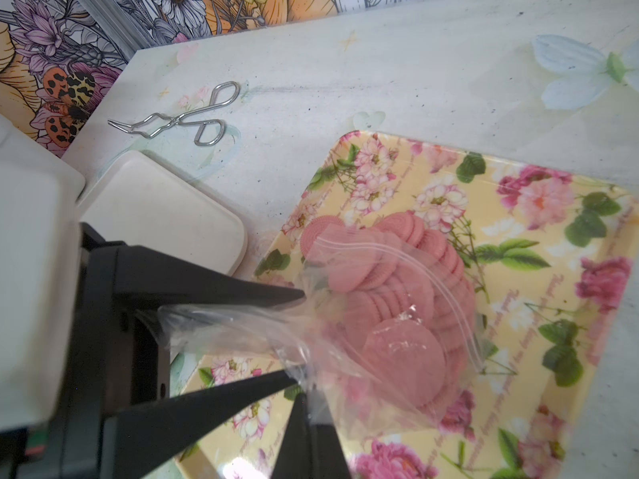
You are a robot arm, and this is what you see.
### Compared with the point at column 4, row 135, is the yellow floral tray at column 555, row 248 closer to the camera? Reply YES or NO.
YES

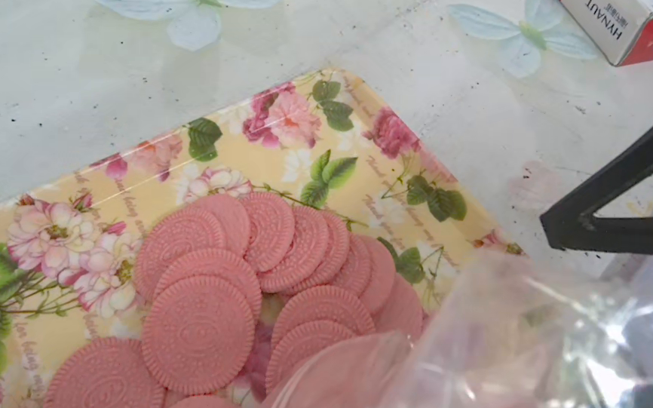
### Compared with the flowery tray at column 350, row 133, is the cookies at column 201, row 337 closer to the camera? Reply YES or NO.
YES

